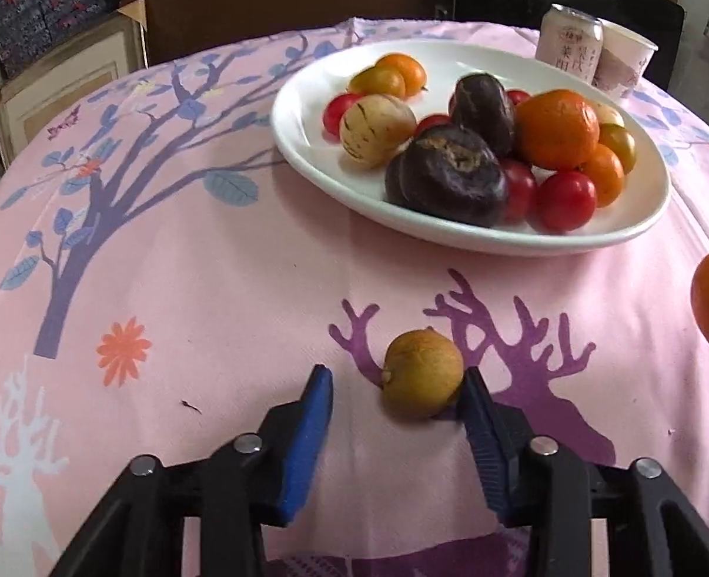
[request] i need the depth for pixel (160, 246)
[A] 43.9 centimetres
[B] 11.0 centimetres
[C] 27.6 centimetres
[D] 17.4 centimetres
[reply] D
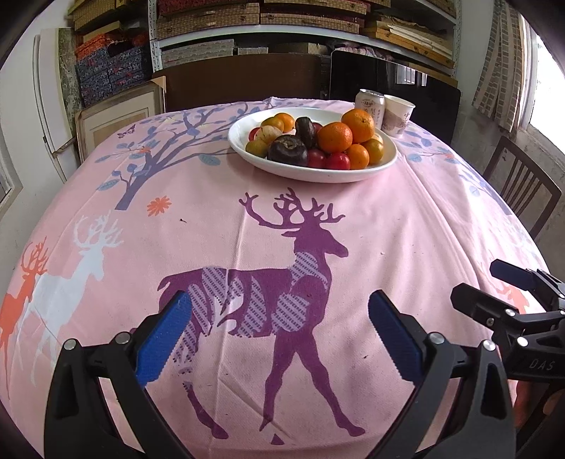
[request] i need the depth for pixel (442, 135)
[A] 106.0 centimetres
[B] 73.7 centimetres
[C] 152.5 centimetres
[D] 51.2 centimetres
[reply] A
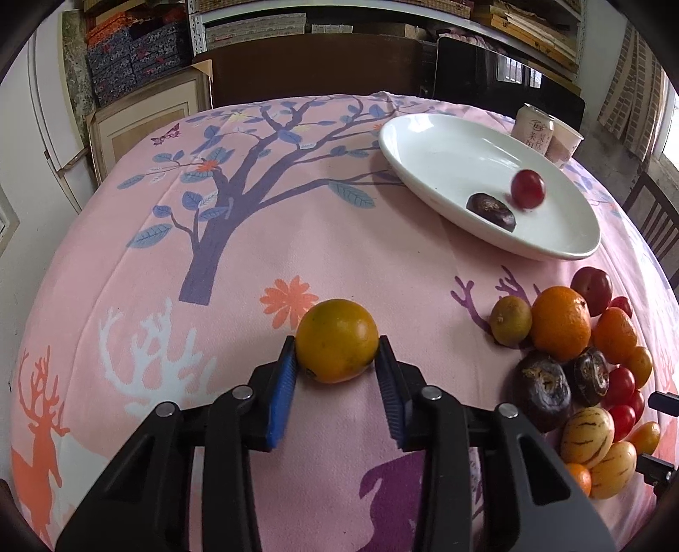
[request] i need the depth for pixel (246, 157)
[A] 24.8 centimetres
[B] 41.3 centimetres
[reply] A
